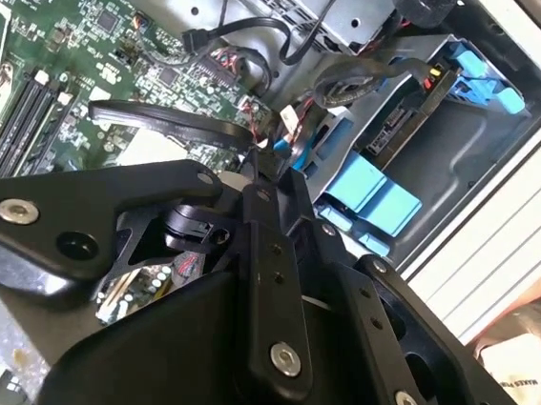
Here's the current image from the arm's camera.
(1) Can you tell if pixel (x=11, y=62) is closer to the camera than pixel (x=38, y=281)?
Solution: no
(2) Distance of pixel (x=287, y=219) from the lens? Roughly is fine.
Solution: The camera is 5 inches from pixel (x=287, y=219).
(3) I want to know how far pixel (x=535, y=311) is from the camera. Roughly is fine.
Solution: The camera is 28 inches from pixel (x=535, y=311).
(4) Which is more close to camera, pixel (x=532, y=166) or pixel (x=59, y=80)?
Solution: Pixel (x=59, y=80) is closer.
(5) Distance of pixel (x=4, y=86) from the lens? Roughly is fine.
Solution: It's 11 inches away.
